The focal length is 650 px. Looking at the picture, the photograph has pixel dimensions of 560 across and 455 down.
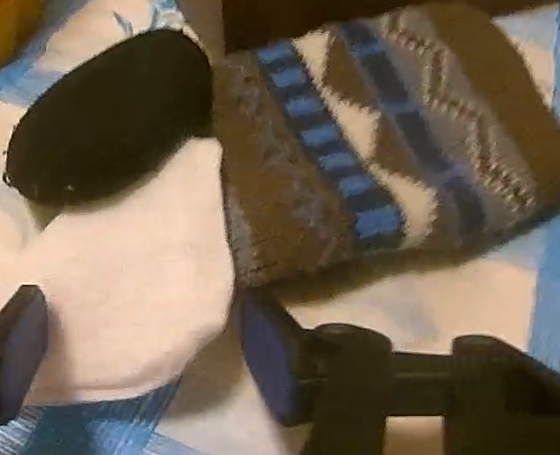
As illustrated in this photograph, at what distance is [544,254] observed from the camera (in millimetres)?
193

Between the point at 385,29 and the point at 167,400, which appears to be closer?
the point at 167,400

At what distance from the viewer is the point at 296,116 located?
0.637ft

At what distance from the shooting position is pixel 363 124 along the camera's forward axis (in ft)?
0.639

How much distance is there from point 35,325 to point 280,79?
115 mm

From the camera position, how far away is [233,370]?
0.167m

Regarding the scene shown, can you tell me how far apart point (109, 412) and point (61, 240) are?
0.047 meters

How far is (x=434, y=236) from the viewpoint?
17.6 centimetres

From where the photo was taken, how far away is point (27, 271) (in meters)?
0.160

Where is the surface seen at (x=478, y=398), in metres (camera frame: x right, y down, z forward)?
(0.028, 0.024, 0.084)

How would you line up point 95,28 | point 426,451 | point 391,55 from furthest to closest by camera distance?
point 95,28 > point 391,55 > point 426,451

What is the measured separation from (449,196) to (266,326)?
8.0cm

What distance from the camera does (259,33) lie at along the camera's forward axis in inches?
8.56

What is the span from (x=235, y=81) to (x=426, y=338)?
0.322ft

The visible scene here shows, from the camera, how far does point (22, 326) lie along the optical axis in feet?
0.370

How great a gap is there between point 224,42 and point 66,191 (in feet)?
0.269

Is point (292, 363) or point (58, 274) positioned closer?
point (292, 363)

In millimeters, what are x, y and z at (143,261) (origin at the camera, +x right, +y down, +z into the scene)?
(-32, 8, 151)

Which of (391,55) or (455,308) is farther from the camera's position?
(391,55)

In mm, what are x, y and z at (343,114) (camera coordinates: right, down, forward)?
(20, -34, 197)

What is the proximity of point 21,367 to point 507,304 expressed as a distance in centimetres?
13.5

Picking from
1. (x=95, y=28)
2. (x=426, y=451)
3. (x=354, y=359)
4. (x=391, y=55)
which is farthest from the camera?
(x=95, y=28)

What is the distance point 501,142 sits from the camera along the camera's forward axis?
189mm
